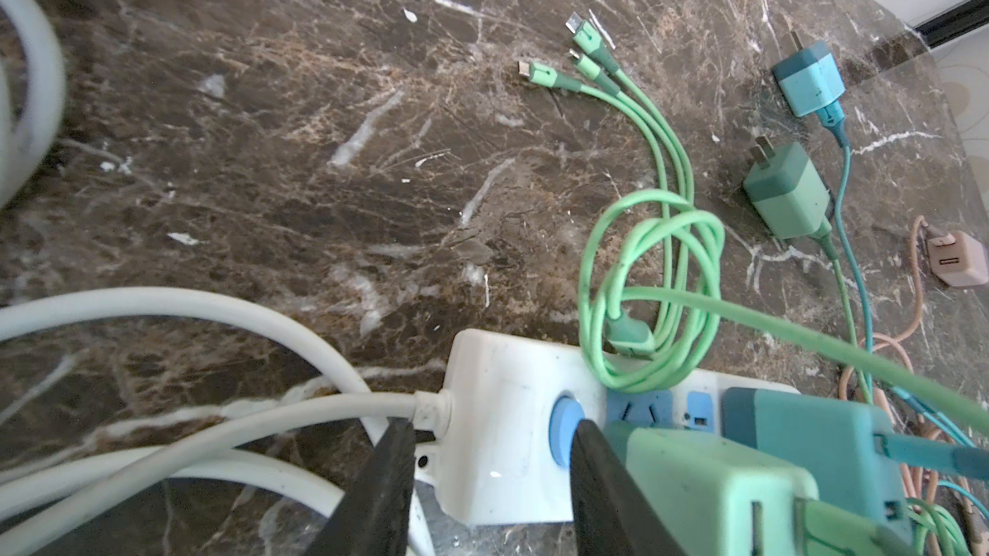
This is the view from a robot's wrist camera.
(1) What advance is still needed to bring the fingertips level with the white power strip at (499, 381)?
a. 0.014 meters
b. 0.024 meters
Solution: b
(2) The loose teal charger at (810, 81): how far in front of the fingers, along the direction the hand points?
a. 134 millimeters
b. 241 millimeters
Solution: b
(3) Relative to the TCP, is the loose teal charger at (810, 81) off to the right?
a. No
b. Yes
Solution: b
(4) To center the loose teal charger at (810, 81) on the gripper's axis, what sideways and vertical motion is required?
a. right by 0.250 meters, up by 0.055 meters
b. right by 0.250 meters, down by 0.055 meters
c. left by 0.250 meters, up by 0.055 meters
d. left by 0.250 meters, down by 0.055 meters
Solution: a
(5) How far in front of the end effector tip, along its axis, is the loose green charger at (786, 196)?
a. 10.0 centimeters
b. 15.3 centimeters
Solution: b
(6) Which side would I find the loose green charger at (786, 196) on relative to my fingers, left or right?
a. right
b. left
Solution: a
